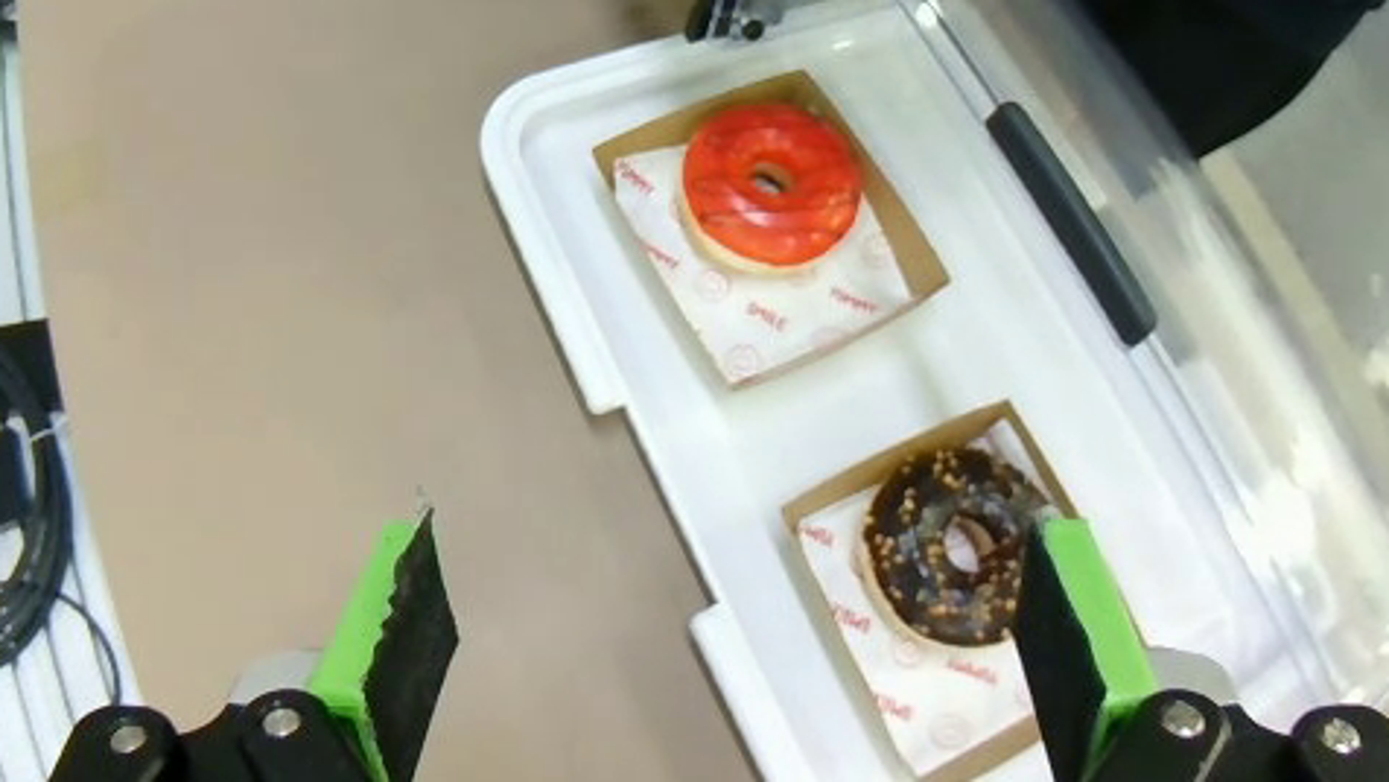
**what is distance between the chocolate donut near (964, 491) and the red donut near (771, 176)**
I'd say 18.0 cm.

**6 cm of clearance, enough for the red donut near (771, 176)?**
No

